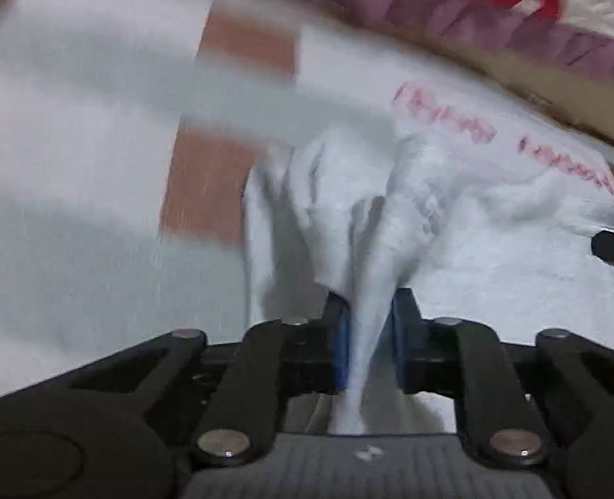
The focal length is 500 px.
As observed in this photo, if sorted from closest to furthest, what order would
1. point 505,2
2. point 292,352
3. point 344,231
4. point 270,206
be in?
point 292,352, point 344,231, point 270,206, point 505,2

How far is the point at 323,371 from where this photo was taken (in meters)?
0.10

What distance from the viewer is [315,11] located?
37.4 cm

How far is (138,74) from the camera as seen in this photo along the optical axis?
263 mm

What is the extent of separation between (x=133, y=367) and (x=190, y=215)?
0.15m

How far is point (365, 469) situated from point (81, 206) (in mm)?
190

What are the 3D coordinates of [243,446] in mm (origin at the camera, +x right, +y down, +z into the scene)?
(-10, 28, 67)

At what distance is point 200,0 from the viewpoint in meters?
0.32

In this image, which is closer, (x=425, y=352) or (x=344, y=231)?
(x=425, y=352)

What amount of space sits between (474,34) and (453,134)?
0.388ft

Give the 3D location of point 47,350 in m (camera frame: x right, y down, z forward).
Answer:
(-0.100, 0.042, 0.170)

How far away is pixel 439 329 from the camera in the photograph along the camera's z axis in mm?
105

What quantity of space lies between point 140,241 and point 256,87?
13.6cm

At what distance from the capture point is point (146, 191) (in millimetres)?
227

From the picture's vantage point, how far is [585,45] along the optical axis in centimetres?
39.9

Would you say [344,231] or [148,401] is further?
[344,231]

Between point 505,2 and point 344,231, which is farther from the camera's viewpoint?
point 505,2

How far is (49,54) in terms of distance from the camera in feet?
0.79

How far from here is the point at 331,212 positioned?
0.610 feet

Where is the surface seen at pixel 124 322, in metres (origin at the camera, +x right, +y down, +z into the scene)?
(-0.074, 0.031, 0.191)

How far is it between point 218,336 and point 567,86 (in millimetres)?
440

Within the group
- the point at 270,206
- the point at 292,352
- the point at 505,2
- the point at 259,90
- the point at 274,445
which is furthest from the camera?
the point at 505,2

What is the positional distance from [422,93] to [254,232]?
0.727 feet
